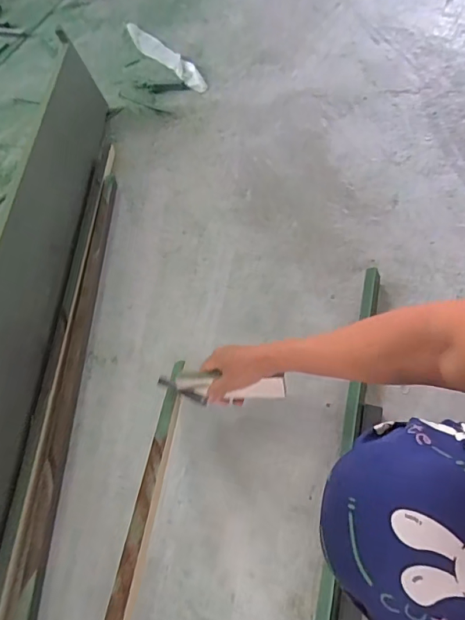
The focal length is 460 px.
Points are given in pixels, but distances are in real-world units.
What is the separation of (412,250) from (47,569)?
726 mm

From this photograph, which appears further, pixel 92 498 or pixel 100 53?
pixel 100 53

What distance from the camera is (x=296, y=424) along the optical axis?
0.66 metres

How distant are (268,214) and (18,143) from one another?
0.57m

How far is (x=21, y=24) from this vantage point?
3.830ft

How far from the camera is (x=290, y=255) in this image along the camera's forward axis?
2.654 ft

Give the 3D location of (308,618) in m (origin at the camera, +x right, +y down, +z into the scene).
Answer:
(0.089, 0.362, 0.537)

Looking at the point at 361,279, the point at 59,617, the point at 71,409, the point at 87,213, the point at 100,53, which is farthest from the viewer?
the point at 100,53

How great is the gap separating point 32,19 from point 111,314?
2.931ft

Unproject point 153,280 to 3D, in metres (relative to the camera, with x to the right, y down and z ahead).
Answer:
(-0.138, -0.052, 0.803)

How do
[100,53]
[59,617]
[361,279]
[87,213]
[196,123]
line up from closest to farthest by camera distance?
[59,617], [361,279], [87,213], [196,123], [100,53]

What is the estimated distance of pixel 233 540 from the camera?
0.59 metres

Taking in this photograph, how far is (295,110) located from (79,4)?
0.68 m

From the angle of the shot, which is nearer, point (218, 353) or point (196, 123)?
point (218, 353)

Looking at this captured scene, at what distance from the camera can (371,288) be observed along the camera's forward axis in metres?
0.73

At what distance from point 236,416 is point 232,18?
992mm

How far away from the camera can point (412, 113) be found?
95.6 centimetres

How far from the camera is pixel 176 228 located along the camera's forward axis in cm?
86.4

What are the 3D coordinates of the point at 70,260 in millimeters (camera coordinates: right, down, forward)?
(-285, -86, 801)

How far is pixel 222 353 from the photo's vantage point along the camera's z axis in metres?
0.60

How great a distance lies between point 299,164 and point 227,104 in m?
0.25

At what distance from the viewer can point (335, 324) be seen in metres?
0.73

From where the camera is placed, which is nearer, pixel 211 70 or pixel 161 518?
pixel 161 518
